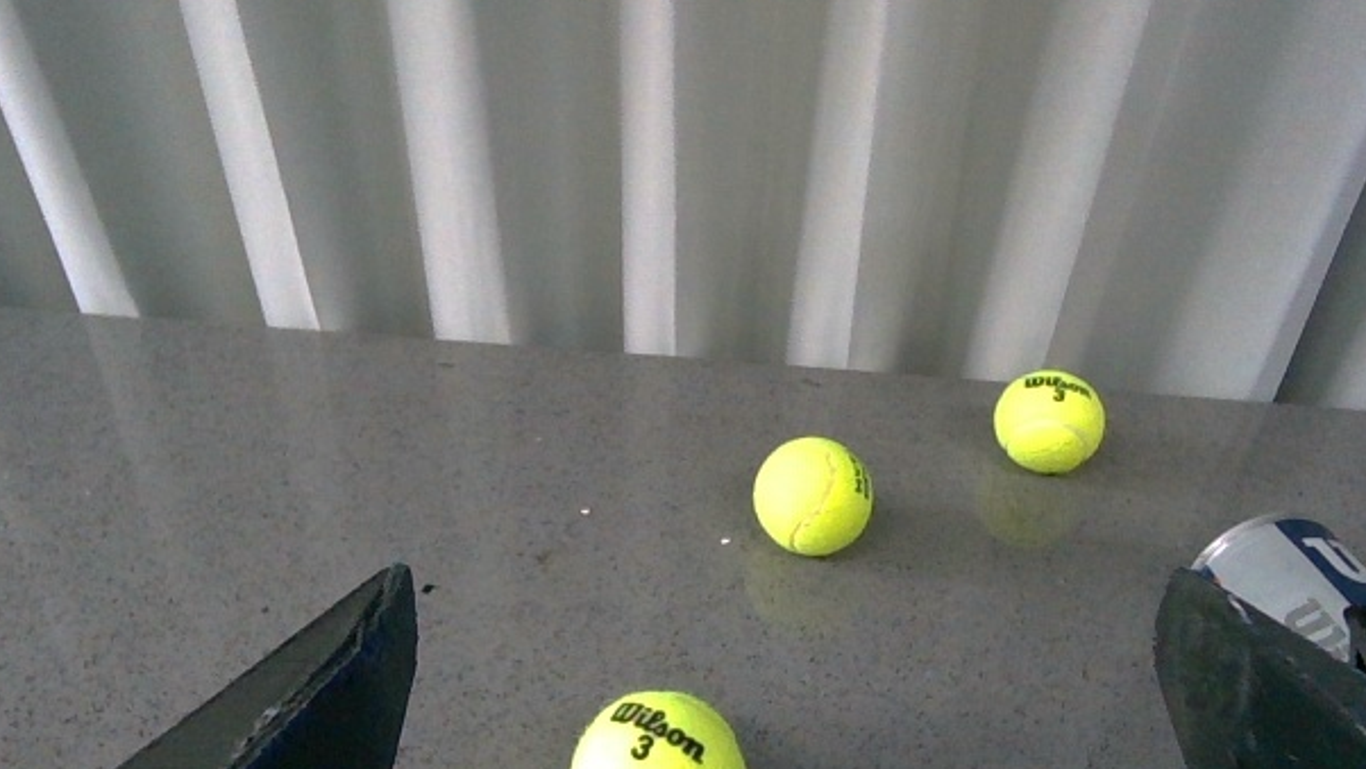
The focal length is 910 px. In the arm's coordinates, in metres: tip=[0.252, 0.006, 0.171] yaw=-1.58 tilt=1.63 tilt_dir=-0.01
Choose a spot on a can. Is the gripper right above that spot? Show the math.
Can: at (1344, 622)
Spot straight below the gripper: below the image
Gap right in the image ≈ 0.229 m
Gap up in the image ≈ 0.176 m
Image right, in the arm's axes = (cos(yaw), sin(yaw)) = (cos(-1.58), sin(-1.58)) = (-0.009, -1.000)
Image up, in the arm's axes = (-sin(yaw), cos(yaw)) = (1.000, -0.009)
Move = gap right × image right + gap up × image up = 0.229 × (-0.009, -1.000) + 0.176 × (1.000, -0.009) = (0.174, -0.231) m
Target = tip + move = (0.252, 0.006) + (0.174, -0.231) = (0.426, -0.225) m
Length of the move = √(0.174² + (-0.231)²) = 0.289 m
Lined up (within 0.02 m)? 0.289 ≥ 0.02, so no
